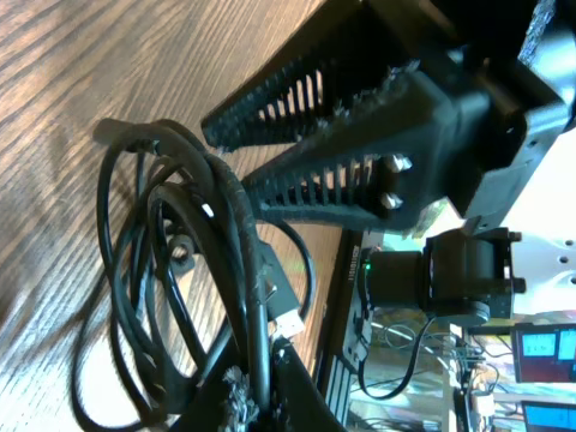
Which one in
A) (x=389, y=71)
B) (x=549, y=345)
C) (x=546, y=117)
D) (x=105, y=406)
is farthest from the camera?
(x=549, y=345)

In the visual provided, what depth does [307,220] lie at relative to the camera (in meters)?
0.157

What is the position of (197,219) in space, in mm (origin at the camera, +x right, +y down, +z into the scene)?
(-22, 1, 92)

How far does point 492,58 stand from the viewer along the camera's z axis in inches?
4.89

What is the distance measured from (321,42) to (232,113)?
4.4 cm

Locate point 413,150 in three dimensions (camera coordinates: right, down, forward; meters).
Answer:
(0.038, -0.020, 0.121)

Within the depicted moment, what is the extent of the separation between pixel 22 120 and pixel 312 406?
165 mm

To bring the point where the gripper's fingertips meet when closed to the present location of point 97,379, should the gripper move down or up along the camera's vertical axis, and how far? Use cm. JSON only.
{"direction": "down", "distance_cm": 4.4}

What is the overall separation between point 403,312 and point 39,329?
0.327 meters

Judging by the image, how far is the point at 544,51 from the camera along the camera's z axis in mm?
137

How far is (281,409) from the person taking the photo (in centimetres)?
6.0

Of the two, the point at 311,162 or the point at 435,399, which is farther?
the point at 435,399

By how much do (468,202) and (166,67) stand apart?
0.610 feet

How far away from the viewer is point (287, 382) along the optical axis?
0.224 ft

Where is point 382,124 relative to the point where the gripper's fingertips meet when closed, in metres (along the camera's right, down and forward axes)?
(0.035, -0.062, 0.025)

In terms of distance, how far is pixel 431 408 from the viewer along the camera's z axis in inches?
50.21

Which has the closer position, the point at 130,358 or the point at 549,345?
the point at 130,358

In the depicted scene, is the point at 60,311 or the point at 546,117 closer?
the point at 546,117

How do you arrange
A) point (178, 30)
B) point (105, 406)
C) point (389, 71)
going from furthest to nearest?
point (178, 30)
point (105, 406)
point (389, 71)

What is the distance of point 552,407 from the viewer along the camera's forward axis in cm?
185.2

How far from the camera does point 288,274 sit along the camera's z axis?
1.130 ft

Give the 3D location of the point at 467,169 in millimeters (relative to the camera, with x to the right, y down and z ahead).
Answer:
(57, -15, 128)

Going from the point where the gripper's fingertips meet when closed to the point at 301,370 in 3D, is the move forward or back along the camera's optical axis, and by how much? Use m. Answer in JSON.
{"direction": "back", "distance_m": 0.022}

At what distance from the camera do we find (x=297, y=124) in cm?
17.2

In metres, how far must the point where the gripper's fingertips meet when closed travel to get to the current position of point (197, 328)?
0.158

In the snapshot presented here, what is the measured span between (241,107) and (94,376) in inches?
5.56

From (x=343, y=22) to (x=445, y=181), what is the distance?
7.0 centimetres
